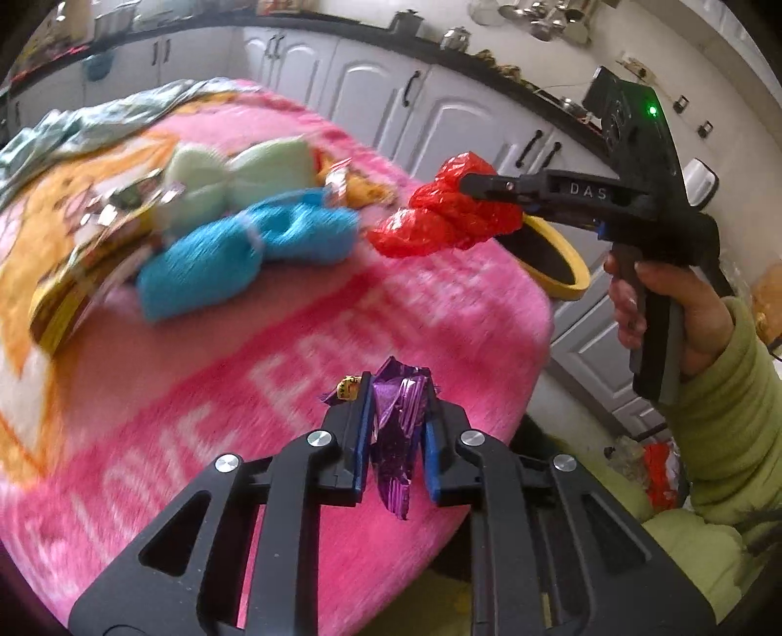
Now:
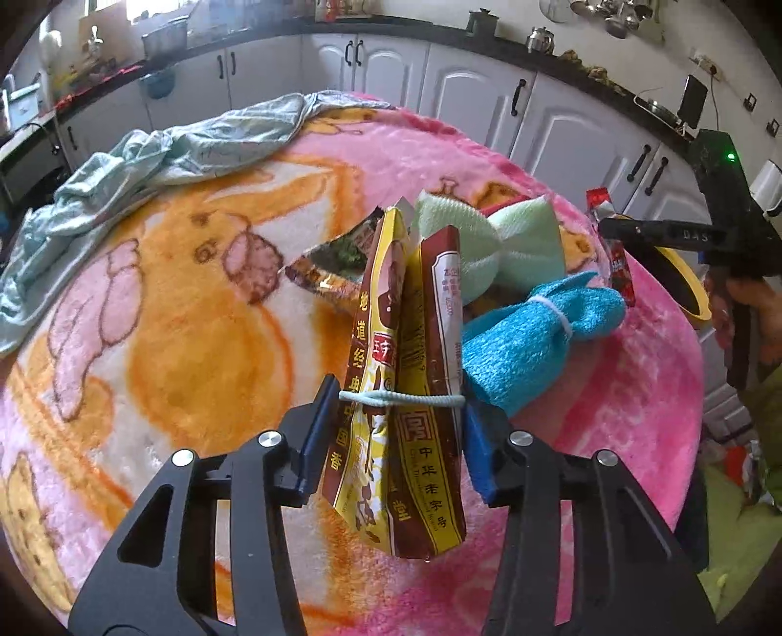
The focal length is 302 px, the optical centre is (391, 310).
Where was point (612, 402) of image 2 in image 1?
[338, 335]
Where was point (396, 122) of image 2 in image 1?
[253, 103]
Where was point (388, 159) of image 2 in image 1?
[217, 131]
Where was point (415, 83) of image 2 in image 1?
[321, 77]
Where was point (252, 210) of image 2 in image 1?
[100, 173]
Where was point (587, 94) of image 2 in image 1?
[479, 83]
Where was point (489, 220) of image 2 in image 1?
[228, 158]
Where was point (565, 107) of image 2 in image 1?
[456, 97]
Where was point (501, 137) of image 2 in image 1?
[391, 127]
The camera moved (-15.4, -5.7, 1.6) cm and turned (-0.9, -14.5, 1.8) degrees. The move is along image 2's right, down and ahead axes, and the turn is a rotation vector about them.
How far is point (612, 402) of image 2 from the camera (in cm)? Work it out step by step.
In image 1: (338, 335)
Lens distortion: too large to triangulate
Estimated depth: about 17.4 cm
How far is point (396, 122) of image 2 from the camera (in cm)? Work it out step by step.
In image 1: (253, 103)
Lens distortion: too large to triangulate
Estimated depth: about 41.0 cm
